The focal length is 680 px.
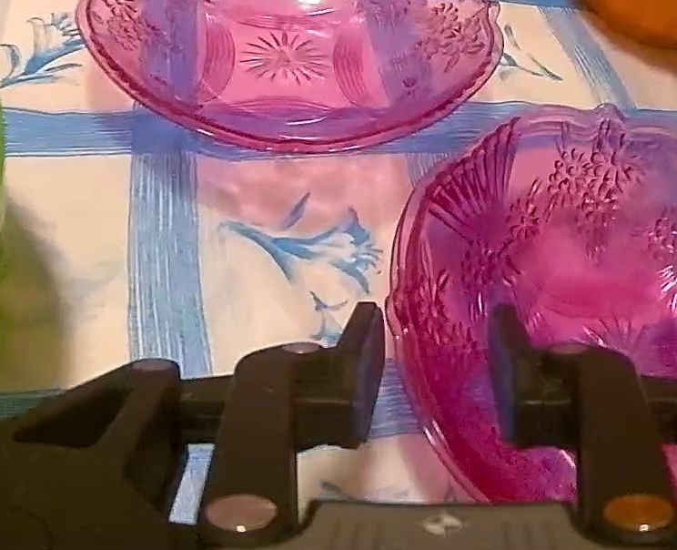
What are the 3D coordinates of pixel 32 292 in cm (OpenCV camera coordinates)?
(-10.5, 1.0, 21.6)

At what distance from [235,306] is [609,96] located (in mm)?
219

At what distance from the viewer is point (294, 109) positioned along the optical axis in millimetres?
281

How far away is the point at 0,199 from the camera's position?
0.492ft

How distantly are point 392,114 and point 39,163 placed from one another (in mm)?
143

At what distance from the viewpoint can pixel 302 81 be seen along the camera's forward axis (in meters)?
0.29

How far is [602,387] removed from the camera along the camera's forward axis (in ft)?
0.29

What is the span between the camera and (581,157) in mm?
244

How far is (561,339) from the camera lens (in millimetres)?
232

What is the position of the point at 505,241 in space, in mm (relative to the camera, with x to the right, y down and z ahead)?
(59, -11, 236)

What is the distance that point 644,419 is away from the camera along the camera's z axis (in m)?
0.08

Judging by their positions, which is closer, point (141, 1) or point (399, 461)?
point (399, 461)

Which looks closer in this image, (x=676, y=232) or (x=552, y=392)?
(x=552, y=392)

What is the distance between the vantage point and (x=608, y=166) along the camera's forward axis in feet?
0.81

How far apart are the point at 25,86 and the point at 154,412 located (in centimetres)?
22.6

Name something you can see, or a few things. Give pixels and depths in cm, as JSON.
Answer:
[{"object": "desk", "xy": [241, 206], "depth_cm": 24.7}]

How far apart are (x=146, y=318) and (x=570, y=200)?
0.526 feet

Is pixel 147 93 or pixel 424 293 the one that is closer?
pixel 424 293
